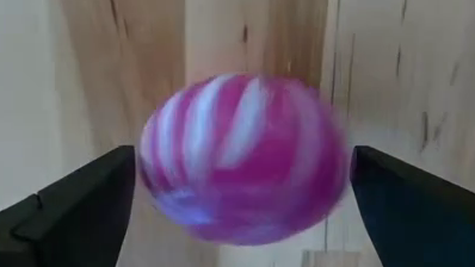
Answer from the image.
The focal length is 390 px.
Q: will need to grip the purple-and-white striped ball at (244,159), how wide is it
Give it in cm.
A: 4.9 cm
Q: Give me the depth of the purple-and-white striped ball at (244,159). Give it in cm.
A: 8.7 cm
